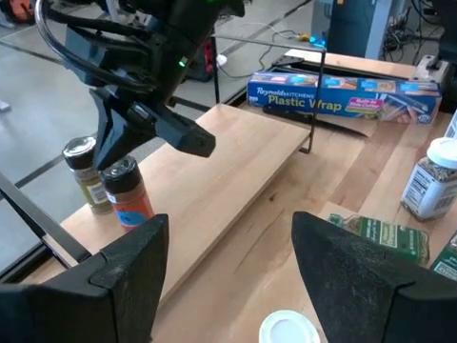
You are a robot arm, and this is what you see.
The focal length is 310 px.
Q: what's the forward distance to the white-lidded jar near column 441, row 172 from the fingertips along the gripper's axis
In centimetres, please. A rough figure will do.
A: ~24 centimetres
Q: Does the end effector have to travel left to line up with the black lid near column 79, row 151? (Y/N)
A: Y
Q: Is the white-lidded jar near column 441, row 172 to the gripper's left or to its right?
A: right
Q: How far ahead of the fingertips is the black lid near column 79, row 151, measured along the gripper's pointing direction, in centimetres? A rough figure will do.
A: ~26 centimetres
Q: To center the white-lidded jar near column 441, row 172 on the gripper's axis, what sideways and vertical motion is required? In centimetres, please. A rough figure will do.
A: right 27 centimetres, down 7 centimetres
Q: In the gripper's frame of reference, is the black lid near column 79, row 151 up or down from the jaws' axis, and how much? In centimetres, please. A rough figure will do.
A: down 5 centimetres
